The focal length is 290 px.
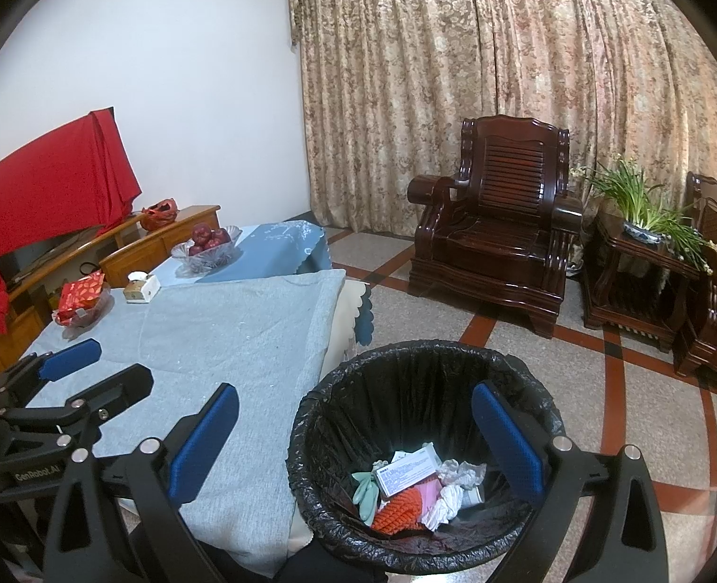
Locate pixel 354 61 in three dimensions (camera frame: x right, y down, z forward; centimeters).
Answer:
(-3.0, -190.9, 184.8)

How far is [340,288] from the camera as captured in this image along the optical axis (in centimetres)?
63.9

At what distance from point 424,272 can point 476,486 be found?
3.794 ft

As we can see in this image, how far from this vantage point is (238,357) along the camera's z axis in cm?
48.5

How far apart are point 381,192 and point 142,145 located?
6.219 feet

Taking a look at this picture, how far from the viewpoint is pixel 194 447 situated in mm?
72

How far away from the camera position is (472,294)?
130.7 centimetres

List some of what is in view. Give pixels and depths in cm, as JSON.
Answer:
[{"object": "white printed box", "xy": [407, 470], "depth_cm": 42.8}, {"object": "black liner", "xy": [426, 371], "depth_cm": 43.9}]

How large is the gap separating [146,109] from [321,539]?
2261mm

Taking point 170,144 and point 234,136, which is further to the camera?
point 234,136

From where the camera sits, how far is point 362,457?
44.7cm

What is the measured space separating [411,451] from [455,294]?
3.809 feet

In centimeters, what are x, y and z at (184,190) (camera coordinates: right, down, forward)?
(-123.7, -72.8, 170.8)

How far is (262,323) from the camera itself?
571mm

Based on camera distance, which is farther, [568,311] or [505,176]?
[505,176]

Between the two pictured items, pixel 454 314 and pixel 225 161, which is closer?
pixel 454 314

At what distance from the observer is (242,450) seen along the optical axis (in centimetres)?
32.1

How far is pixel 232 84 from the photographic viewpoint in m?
1.71
